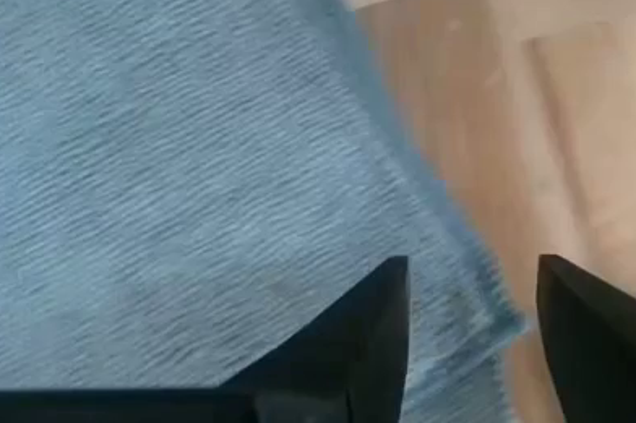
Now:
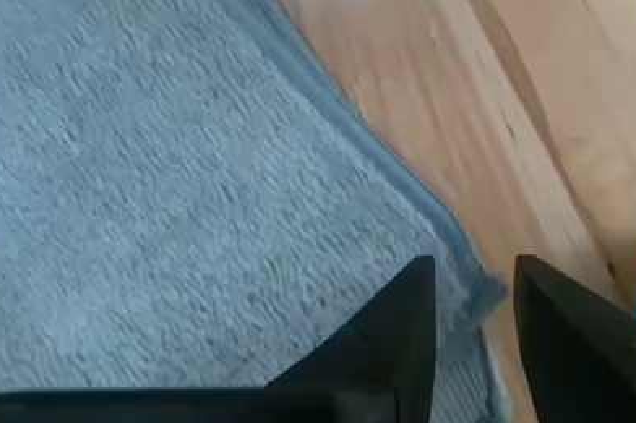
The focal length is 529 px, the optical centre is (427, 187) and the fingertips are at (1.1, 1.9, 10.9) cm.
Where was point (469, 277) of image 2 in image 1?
[493, 305]
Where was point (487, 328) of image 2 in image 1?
[504, 353]
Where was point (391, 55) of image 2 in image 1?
[449, 92]
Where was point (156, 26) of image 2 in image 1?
[231, 11]
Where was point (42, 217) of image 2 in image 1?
[67, 172]
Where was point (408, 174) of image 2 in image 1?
[444, 199]
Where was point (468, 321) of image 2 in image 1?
[482, 346]
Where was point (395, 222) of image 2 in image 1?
[423, 242]
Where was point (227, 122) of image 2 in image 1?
[280, 114]
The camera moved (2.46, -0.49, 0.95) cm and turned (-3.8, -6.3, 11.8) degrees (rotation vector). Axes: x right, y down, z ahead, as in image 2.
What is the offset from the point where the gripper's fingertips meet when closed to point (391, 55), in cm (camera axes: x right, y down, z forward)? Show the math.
Match in image 1: (449, 92)
Lens distortion: small
Corrected for the turn = (449, 92) rotated by (3.8, 6.3, -11.8) degrees = (484, 46)
Disparity in x = 484 - 391 = 93 px
Pixels from centre = 484 - 427 = 57 px
Depth = (focal length · move right - pixels from centre · move ahead) / disparity = (529 · 2.46 - 57 · 0.95) / 93 = (1301.34 - 54.15) / 93 = 1247.19 / 93 = 13.4 cm
Right of the camera = (x - centre x) · depth / focal length = (391 - 427) · 13.4 / 529 = -0.9 cm
Down from the camera = (y - centre y) · depth / focal length = (55 - 187) · 13.4 / 529 = -3.3 cm
From the fingertips = (right, down, depth) - fingertips = (-0.9, -3.3, 13.4) - (1.1, 1.9, 10.9) = (-2.0, -5.2, 2.5) cm
Between the fingers? no
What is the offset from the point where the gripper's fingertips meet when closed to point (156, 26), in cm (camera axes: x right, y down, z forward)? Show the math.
Match in image 1: (231, 11)
Lens distortion: small
Corrected for the turn = (231, 11) rotated by (3.8, 6.3, -11.8) degrees = (257, 16)
Disparity in x = 257 - 156 = 101 px
Pixels from centre = 257 - 427 = -170 px
Depth = (focal length · move right - pixels from centre · move ahead) / disparity = (529 · 2.46 - (-170) · 0.95) / 101 = (1301.34 - (-161.5)) / 101 = 1462.84 / 101 = 14.5 cm
Right of the camera = (x - centre x) · depth / focal length = (156 - 427) · 14.5 / 529 = -7.4 cm
Down from the camera = (y - centre y) · depth / focal length = (26 - 187) · 14.5 / 529 = -4.4 cm
From the fingertips = (right, down, depth) - fingertips = (-7.4, -4.4, 14.5) - (1.1, 1.9, 10.9) = (-8.5, -6.3, 3.6) cm
Between the fingers? no
